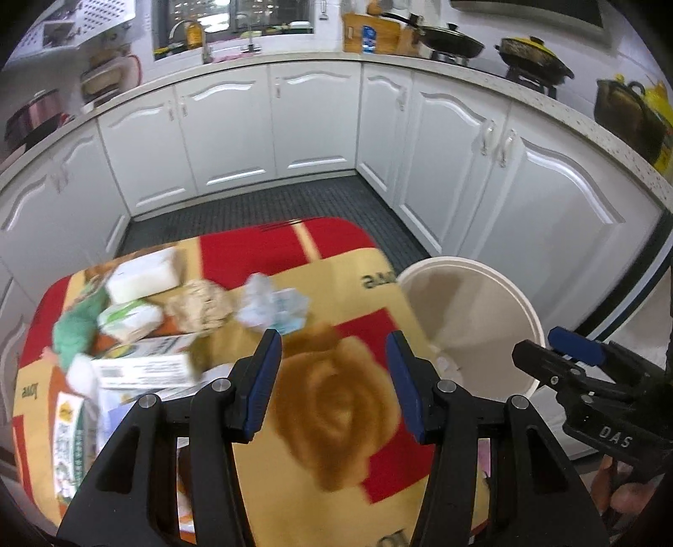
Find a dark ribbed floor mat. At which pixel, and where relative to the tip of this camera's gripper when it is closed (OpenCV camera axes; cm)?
(269, 206), offset (-32.1, -38.1, 113.0)

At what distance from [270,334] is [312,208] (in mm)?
1194

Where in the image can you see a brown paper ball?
(202, 309)

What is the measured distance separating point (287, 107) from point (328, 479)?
4.448ft

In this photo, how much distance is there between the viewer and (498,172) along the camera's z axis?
54.2cm

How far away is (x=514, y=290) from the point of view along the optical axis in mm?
353

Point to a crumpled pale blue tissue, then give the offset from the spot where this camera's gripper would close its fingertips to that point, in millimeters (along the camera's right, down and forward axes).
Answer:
(269, 305), offset (-53, -9, 82)

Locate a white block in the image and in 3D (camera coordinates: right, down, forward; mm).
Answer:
(143, 276), at (-197, 1, 217)

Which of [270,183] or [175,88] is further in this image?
[270,183]

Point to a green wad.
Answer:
[78, 328]

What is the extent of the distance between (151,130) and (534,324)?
153.4 centimetres

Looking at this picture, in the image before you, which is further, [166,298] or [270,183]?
[270,183]

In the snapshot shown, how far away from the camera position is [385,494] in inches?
5.33

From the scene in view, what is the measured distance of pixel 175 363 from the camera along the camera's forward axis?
6.09 inches

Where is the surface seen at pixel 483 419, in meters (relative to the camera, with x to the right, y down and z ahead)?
(0.048, 0.046, 0.063)

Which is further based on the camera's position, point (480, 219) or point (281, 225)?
point (480, 219)

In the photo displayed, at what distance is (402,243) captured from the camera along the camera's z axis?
1.085 metres

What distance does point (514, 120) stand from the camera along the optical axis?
42.5cm

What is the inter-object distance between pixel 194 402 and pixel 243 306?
16.2 cm

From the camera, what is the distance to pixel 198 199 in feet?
4.165

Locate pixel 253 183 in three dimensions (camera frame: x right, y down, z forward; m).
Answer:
(-0.441, -0.507, 1.326)

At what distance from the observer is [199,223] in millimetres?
1174
